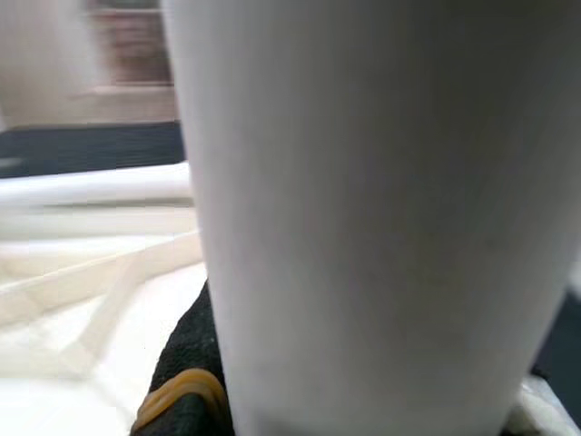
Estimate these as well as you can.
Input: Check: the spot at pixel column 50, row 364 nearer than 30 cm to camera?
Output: Yes
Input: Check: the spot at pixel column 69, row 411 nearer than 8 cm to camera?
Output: No
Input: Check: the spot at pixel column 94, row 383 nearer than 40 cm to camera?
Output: Yes
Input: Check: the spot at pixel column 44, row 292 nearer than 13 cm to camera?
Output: No
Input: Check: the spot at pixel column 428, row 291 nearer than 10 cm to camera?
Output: Yes
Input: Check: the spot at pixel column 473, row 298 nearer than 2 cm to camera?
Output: No
